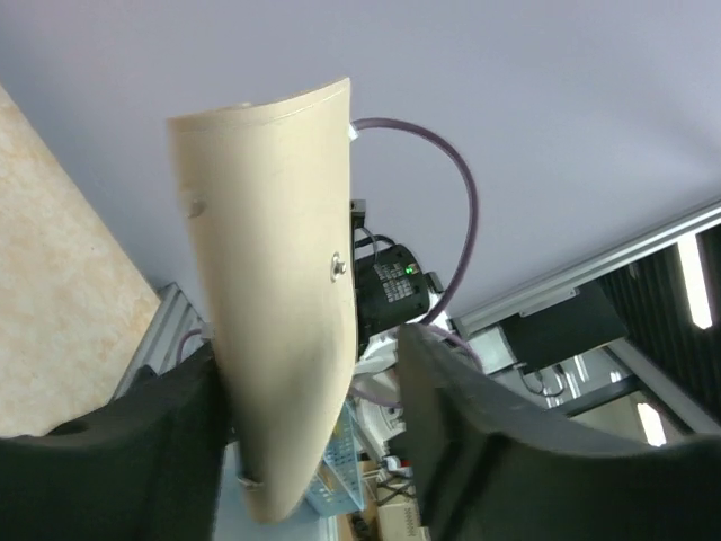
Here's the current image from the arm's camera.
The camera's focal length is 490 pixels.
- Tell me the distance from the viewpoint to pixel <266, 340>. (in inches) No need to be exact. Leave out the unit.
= 4
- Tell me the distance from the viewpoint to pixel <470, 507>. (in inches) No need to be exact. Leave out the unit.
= 3
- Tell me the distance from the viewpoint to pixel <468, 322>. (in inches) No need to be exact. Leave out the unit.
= 35
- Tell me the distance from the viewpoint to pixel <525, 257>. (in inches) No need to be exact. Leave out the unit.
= 33
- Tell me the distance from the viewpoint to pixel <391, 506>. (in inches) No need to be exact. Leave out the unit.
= 119
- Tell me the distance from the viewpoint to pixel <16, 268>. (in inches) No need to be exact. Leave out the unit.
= 18
